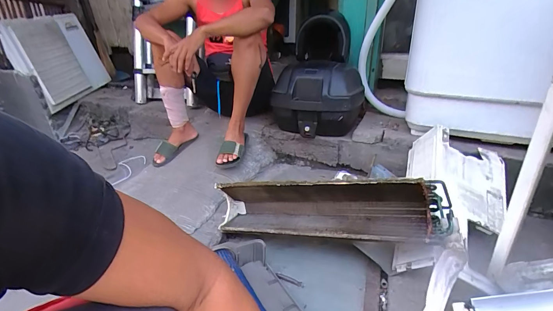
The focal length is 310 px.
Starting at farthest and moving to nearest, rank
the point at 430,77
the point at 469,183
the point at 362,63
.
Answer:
the point at 362,63, the point at 430,77, the point at 469,183

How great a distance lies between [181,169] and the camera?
137.6 centimetres

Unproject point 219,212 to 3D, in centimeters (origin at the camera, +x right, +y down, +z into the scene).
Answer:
(-20.8, 20.9, 113.1)

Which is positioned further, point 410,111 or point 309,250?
point 410,111

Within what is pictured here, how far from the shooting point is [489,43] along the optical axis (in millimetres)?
1017

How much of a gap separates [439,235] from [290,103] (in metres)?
0.756

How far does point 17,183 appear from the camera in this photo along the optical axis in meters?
0.195

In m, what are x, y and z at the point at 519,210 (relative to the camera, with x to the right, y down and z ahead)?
(0.549, 0.123, 0.698)

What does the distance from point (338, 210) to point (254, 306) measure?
61.7cm

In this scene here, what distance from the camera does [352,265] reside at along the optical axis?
0.927 metres

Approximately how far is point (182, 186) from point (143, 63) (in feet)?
3.834

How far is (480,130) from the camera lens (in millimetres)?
1108

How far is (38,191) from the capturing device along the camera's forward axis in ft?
0.668

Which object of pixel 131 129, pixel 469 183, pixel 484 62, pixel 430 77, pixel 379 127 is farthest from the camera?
pixel 131 129

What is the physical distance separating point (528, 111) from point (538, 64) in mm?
158

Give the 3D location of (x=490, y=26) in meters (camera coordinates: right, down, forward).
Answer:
(0.673, -0.404, 0.971)

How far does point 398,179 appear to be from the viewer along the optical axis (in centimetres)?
75.3

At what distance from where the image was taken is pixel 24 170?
19.9 centimetres

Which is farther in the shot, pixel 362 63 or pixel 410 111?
pixel 362 63

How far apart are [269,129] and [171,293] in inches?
47.99

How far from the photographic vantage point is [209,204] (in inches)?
45.54

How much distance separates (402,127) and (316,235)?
2.252ft
